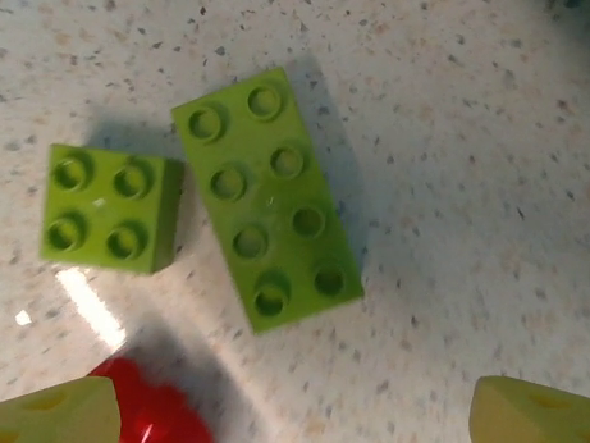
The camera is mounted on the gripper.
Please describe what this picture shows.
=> The picture shows two green studded toy bricks, one with eight studs and one with four, on a pale speckled surface, with a shiny red object partly visible at the lower left and the tips of a yellowish-green gripper at the bottom corners.
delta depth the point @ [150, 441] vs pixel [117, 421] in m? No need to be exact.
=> 0.03 metres
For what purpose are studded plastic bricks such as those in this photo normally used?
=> They are normally used as toys that are joined together to build structures.
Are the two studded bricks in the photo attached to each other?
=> No, the two studded bricks are lying apart from each other.
